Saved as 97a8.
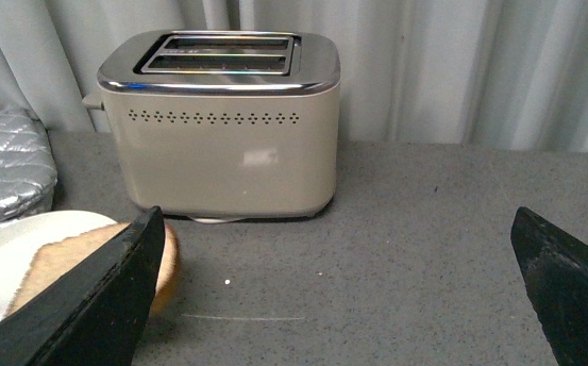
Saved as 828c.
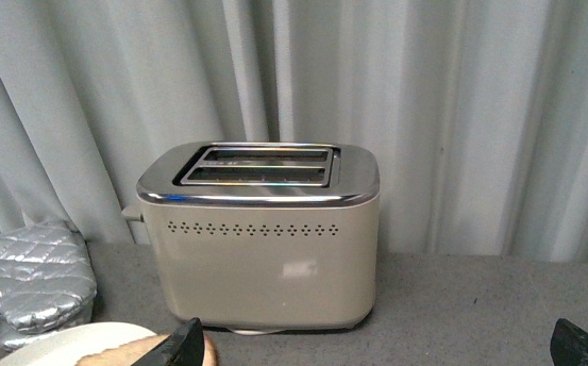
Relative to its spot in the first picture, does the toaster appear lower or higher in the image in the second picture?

lower

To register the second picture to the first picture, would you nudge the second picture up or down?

up

